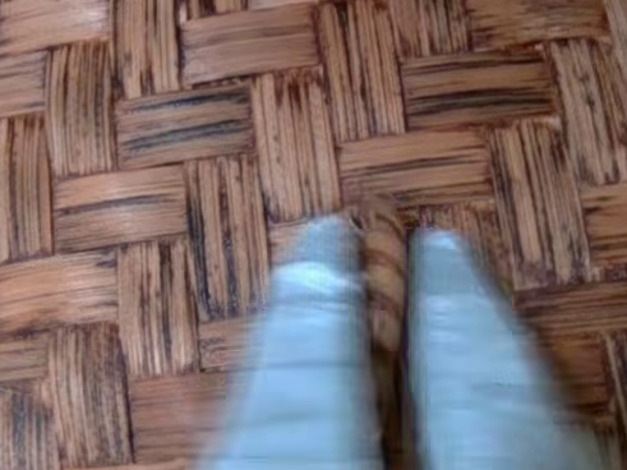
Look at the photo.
### camera to the bamboo steamer lid located at (386, 242) distance pls
about 13.7cm

### Which is farther out, the surface at (230, 50) or the surface at (577, 369)?
the surface at (230, 50)

### So how far away from us is the surface at (161, 210) in this picture?
about 14.9cm

